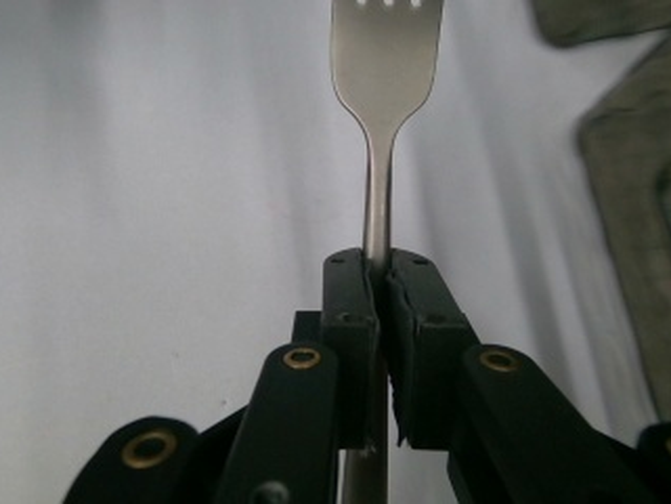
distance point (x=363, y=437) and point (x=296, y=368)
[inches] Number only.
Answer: 0.8
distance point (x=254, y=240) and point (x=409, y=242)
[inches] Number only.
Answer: 2.1
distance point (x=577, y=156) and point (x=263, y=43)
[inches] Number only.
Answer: 4.7
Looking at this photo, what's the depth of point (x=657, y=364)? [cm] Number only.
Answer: 13.8
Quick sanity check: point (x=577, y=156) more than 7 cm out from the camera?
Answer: Yep
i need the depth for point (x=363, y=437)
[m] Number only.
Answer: 0.076
